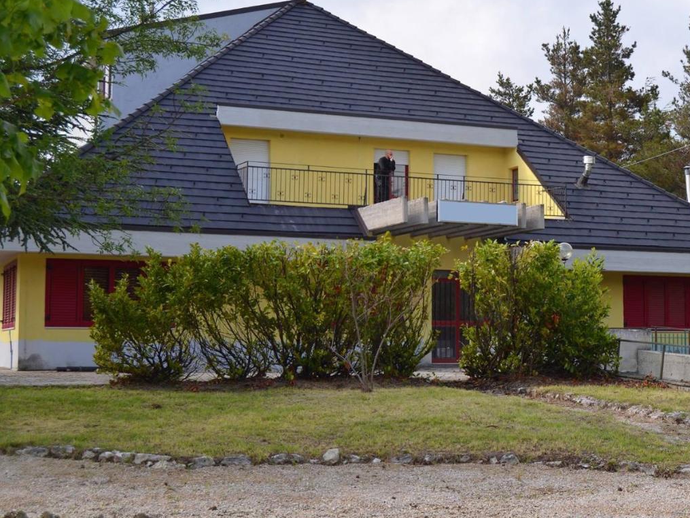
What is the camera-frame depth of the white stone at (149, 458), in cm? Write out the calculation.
Edge pixels: (133, 457), (171, 459)
Physical span parallel to the image plane: about 35.3 cm
Span in the image = sqrt((171 - 133)^2 + (459 - 457)^2) = 38 px
Focal length: about 1050 px
Depth = focal length * physical span / span in the image = 1050 * 35.3 / 38 = 975.4 cm
